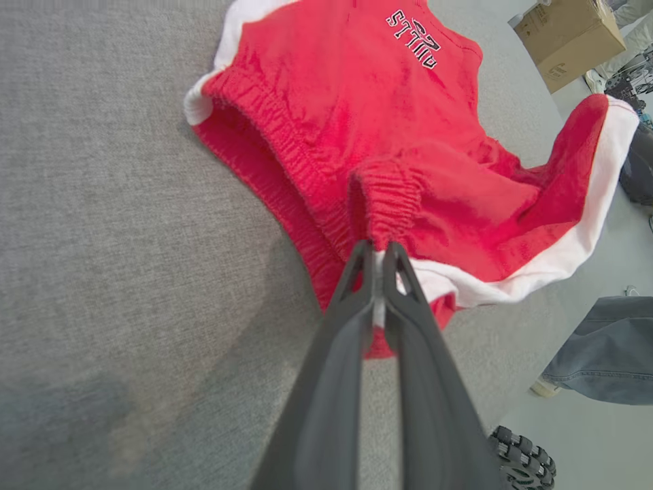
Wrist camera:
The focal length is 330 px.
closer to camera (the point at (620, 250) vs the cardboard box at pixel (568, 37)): the cardboard box at pixel (568, 37)
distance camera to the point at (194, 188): 15 cm
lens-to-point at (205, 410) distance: 13 cm
